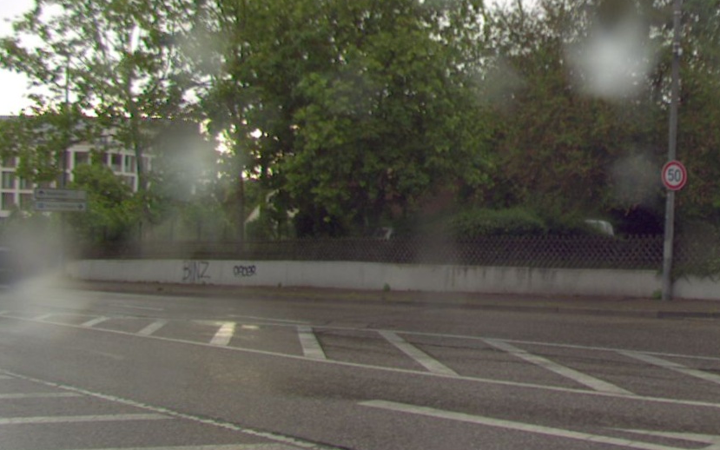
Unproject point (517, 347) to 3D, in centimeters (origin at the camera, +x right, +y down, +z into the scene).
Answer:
(220, 168, 1198)

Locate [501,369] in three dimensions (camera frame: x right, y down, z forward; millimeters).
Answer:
(1633, 1631, 9921)

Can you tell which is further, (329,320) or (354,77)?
(354,77)

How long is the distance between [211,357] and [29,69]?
31334 millimetres

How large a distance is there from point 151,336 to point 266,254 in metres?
19.0

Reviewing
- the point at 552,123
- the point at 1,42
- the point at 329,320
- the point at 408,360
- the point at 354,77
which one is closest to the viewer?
the point at 408,360

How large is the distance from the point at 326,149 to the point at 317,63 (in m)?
3.10

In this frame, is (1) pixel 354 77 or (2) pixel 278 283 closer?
(1) pixel 354 77

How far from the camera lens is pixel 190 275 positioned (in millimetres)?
33337

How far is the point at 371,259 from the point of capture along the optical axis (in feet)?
82.7

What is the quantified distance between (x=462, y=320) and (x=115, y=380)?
24.7 feet

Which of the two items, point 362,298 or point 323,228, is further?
point 323,228

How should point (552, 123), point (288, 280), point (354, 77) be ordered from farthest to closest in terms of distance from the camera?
point (288, 280) > point (354, 77) > point (552, 123)

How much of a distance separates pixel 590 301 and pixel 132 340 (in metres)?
9.56

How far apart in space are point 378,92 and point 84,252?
19.8 meters

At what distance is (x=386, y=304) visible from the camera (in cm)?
2082

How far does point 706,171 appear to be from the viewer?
703 inches

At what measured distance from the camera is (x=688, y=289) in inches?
677

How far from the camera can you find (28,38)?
1500 inches

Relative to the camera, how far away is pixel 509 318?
54.1ft

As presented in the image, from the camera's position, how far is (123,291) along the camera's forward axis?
32.3 meters

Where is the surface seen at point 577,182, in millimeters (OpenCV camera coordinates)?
(5299, -1010, 20627)

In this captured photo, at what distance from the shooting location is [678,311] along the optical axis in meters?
14.7
